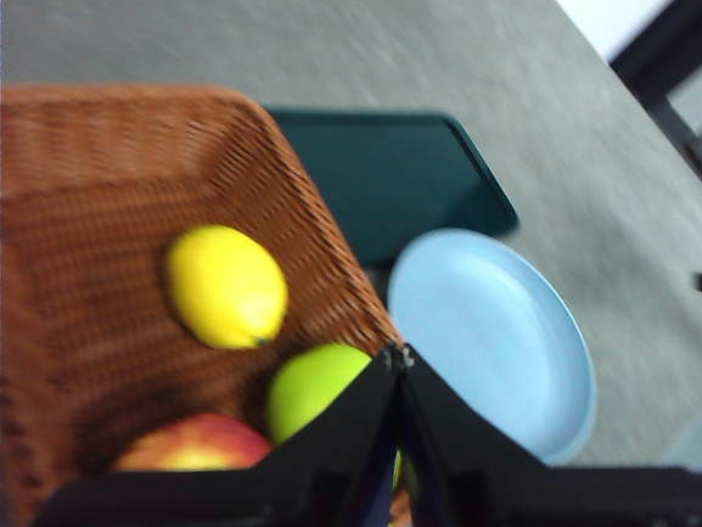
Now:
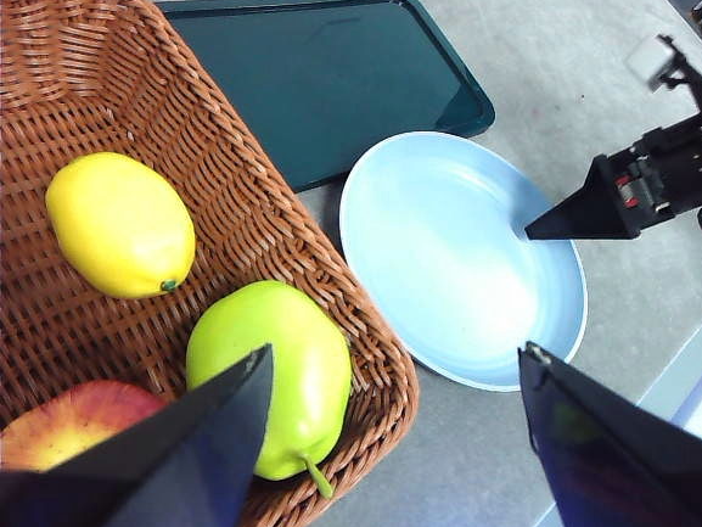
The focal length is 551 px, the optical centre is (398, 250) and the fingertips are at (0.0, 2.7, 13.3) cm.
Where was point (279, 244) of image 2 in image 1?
[347, 315]
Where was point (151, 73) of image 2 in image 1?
[258, 167]
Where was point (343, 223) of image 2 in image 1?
[392, 302]
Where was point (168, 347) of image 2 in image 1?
[245, 394]
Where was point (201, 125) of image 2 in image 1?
[294, 212]
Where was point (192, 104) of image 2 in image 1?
[290, 194]
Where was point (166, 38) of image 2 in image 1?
[276, 141]
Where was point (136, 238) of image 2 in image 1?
[244, 299]
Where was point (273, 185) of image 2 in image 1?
[349, 267]
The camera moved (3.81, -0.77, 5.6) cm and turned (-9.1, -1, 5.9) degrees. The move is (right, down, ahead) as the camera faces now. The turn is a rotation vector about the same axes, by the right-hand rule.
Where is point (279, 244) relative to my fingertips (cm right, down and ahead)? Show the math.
Same point in image 1: (347, 315)
Lens distortion: small
With the camera's turn undone = (347, 315) rotated by (9.1, 1, -5.9) degrees = (359, 232)
Shift in x = 359 − 279 = 80 px
Pixels from centre = 359 − 398 = -39 px
Depth = (focal length × move right − pixels from centre × move ahead) ÷ shift = (551 × 3.81 − (-39) × 5.6) ÷ 80 = (2099.31 − (-218.4)) ÷ 80 = 2317.71 ÷ 80 = 29.0 cm
Right of the camera = (x − centre x) × depth ÷ focal length = (279 − 398) × 29.0 ÷ 551 = -6.3 cm
Down from the camera = (y − centre y) × depth ÷ focal length = (244 − 250) × 29.0 ÷ 551 = -0.3 cm
Offset = (right, down, depth) − fingertips = (-6.3, -0.3, 29.0) − (0.0, 2.7, 13.3) = (-6.3, -3.0, 15.7) cm
Between the fingers? no
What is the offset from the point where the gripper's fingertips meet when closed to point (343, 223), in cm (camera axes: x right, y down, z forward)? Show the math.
Same point in image 1: (392, 302)
Lens distortion: small
With the camera's turn undone = (392, 302) rotated by (9.1, 1, -5.9) degrees = (402, 214)
Shift in x = 402 − 343 = 59 px
Pixels from centre = 402 − 398 = 4 px
Depth = (focal length × move right − pixels from centre × move ahead) ÷ shift = (551 × 3.81 − 4 × 5.6) ÷ 59 = (2099.31 − 22.4) ÷ 59 = 2076.91 ÷ 59 = 35.2 cm
Right of the camera = (x − centre x) × depth ÷ focal length = (343 − 398) × 35.2 ÷ 551 = -3.5 cm
Down from the camera = (y − centre y) × depth ÷ focal length = (223 − 250) × 35.2 ÷ 551 = -1.7 cm
Offset = (right, down, depth) − fingertips = (-3.5, -1.7, 35.2) − (0.0, 2.7, 13.3) = (-3.5, -4.4, 21.9) cm
Between the fingers? no
